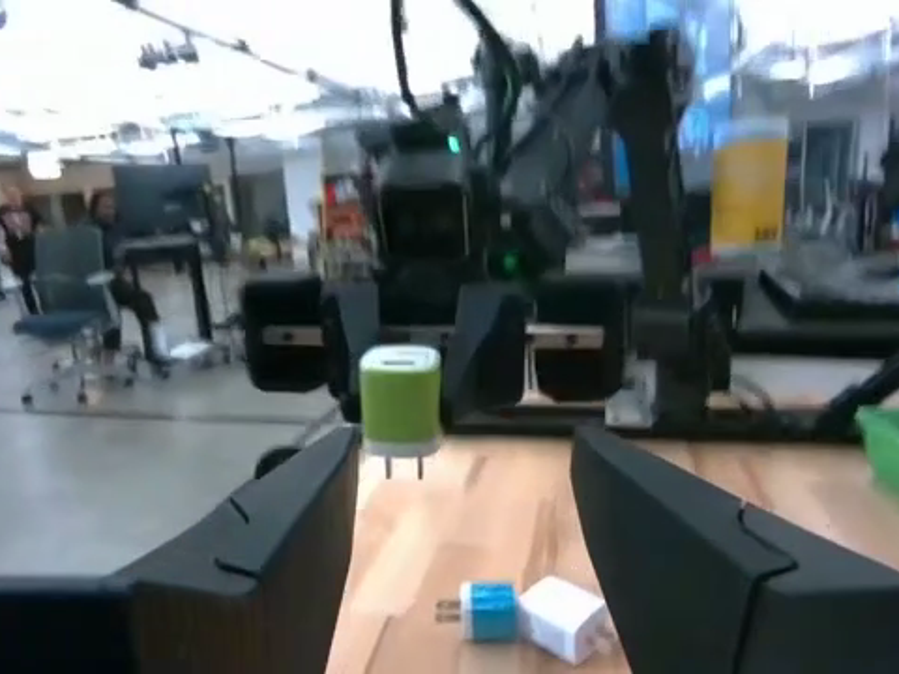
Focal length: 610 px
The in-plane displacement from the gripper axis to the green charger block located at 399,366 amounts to 16 millimetres left and 23 millimetres down.
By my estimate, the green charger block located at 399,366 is 209 millimetres from the camera.
